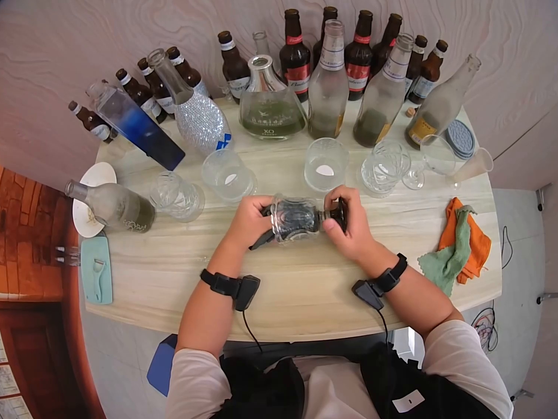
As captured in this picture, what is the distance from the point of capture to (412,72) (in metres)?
0.39

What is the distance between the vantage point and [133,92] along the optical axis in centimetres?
43.1

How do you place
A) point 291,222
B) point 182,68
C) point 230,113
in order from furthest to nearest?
point 230,113
point 182,68
point 291,222

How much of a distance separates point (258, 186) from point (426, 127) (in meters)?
0.39

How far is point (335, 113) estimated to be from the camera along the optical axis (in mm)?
405

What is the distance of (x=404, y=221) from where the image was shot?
0.44m

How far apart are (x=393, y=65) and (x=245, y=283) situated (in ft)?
1.47

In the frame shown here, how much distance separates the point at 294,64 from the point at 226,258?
41.5cm

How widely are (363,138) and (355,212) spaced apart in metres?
0.21

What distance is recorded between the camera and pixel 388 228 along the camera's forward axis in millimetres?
441

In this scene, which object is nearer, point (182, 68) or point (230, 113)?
point (182, 68)

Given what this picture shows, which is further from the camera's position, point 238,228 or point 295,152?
point 295,152

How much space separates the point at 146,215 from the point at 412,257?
0.60 m

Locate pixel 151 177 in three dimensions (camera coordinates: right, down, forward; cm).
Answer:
(-33.2, -8.5, 52.7)

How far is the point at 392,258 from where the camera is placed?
1.247 feet

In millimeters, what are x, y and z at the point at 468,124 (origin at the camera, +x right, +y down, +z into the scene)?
(580, -264, 486)

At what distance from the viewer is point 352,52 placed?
0.38 meters

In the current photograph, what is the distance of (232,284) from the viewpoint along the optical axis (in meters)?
0.40

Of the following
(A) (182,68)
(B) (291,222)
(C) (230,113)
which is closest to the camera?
(B) (291,222)

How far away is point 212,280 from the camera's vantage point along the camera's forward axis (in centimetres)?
39.1

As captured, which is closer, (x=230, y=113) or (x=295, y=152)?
(x=295, y=152)

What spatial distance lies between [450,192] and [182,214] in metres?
0.62

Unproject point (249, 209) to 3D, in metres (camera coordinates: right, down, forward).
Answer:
(-0.051, 0.000, 0.393)
